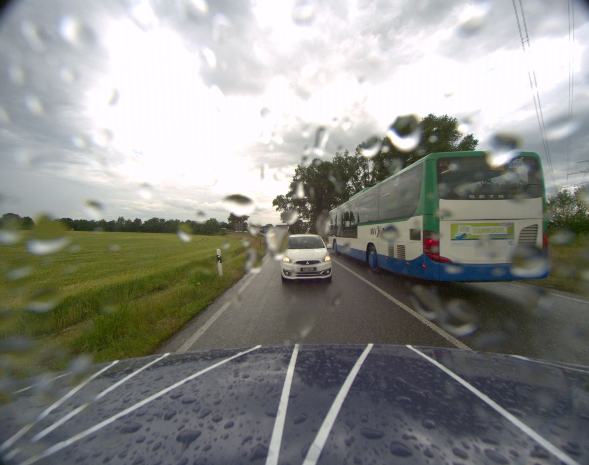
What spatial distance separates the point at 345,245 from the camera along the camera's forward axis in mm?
11236

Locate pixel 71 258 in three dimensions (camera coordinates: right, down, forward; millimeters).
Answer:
(-18676, 2173, 18465)

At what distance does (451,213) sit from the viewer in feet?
12.4

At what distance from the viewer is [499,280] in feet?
9.96

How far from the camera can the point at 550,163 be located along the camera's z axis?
396cm

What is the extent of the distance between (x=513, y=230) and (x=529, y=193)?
55 centimetres

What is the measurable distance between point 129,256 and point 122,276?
39.2 feet

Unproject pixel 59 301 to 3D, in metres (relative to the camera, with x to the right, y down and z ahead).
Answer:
(-6.92, 2.05, 6.47)

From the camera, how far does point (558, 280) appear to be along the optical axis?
9.98 ft

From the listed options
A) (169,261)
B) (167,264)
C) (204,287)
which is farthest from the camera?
(169,261)

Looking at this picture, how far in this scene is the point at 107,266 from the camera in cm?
1375

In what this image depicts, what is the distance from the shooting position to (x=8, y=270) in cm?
1258

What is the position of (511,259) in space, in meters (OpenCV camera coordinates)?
(3.08, 0.38, 3.02)

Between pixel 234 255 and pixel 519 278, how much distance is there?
2154 centimetres

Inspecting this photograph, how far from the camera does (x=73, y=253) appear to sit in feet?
71.3

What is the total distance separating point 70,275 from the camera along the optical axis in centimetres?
1112

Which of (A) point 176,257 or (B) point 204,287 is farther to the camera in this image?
(A) point 176,257

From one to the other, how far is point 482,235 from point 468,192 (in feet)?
2.27

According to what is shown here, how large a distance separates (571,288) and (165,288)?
11.4m

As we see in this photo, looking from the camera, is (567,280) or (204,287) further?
(204,287)

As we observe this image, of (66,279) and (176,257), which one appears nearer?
(66,279)

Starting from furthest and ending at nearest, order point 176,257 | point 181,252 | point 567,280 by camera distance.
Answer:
1. point 181,252
2. point 176,257
3. point 567,280

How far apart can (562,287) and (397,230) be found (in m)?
2.90
